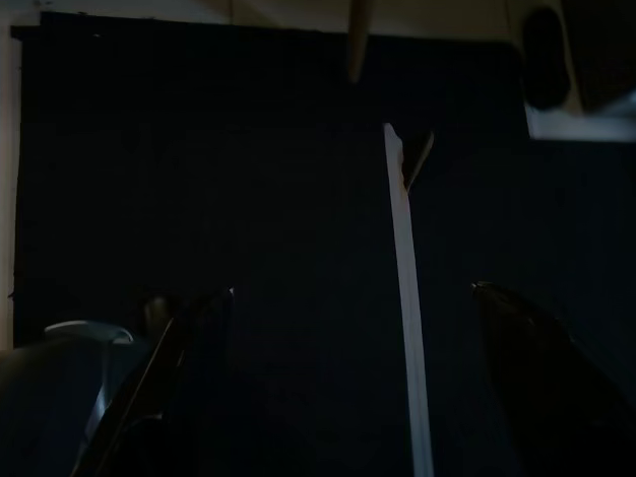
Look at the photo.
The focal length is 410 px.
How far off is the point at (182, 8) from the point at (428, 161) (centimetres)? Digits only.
47.9
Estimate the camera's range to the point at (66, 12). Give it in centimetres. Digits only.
62.4
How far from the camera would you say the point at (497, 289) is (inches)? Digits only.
3.9
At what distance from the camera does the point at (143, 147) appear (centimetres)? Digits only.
62.0
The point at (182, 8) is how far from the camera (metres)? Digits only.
0.665
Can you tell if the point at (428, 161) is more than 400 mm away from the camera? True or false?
True
